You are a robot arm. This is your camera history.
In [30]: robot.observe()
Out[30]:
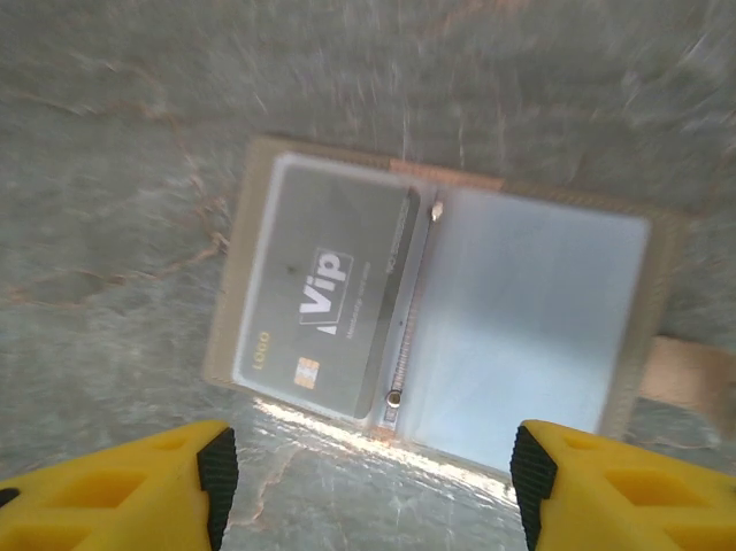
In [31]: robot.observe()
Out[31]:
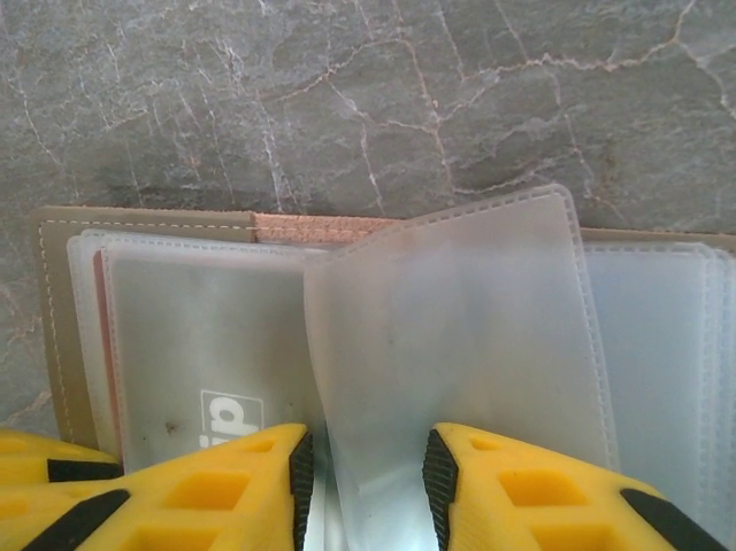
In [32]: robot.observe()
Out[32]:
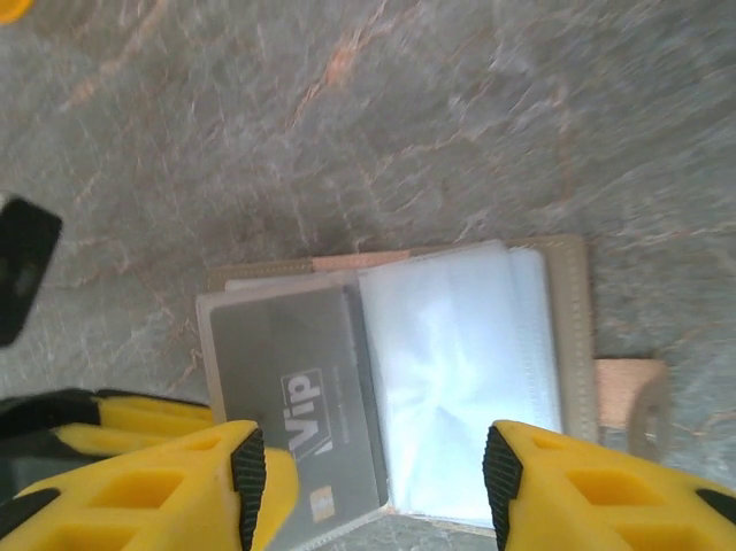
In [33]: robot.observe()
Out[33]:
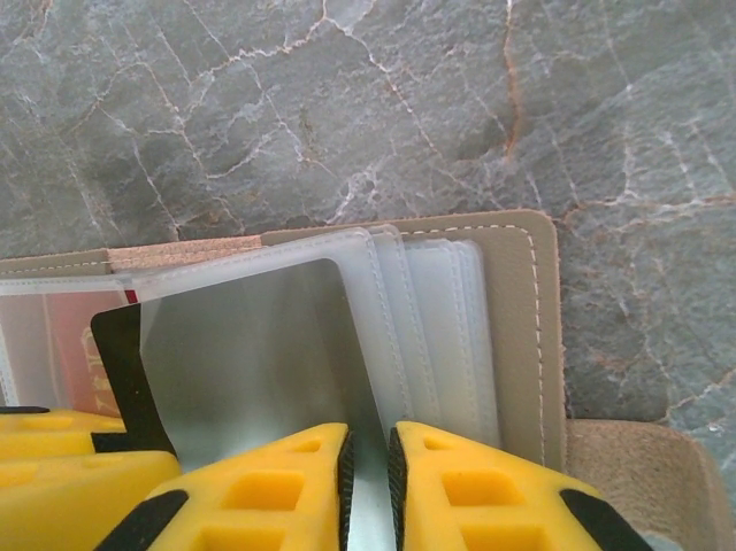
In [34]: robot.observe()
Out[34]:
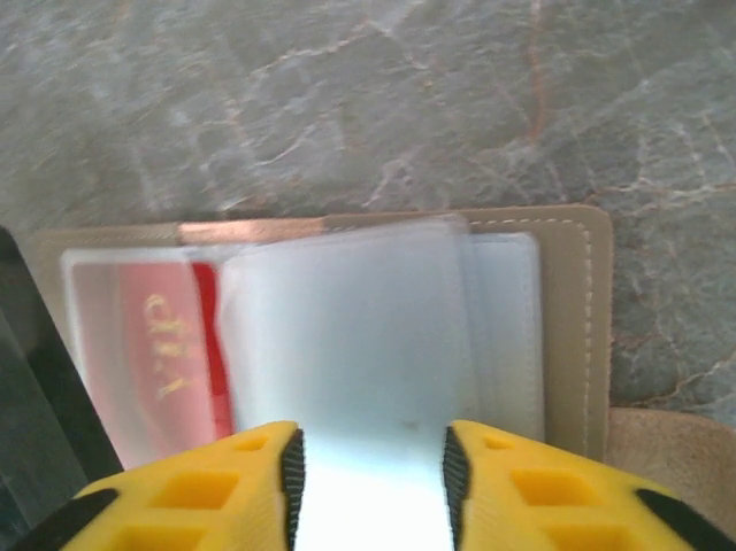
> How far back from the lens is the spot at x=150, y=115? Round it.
0.12 m
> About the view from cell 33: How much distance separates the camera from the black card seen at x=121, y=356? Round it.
0.10 m
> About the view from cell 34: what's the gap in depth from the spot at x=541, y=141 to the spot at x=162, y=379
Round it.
0.03 m
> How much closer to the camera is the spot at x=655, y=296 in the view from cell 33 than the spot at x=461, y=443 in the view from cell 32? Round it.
0.08 m
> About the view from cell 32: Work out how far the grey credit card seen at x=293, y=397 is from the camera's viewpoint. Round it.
0.15 m
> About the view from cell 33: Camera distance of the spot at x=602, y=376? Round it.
0.08 m
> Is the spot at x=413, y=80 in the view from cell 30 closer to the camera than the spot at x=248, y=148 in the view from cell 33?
no
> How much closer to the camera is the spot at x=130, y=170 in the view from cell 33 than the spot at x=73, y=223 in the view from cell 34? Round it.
0.03 m
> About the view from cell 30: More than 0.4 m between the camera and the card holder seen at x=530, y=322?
no
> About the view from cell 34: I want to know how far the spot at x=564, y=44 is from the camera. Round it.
0.08 m
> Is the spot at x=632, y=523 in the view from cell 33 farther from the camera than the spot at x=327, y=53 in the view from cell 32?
no
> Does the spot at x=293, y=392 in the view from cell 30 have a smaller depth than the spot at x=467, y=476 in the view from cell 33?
no
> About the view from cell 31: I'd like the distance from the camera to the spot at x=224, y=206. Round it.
0.10 m
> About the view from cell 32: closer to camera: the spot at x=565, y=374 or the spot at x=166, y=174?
the spot at x=565, y=374
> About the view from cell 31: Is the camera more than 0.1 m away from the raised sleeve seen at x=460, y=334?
no
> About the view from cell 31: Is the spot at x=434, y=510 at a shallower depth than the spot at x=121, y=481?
no
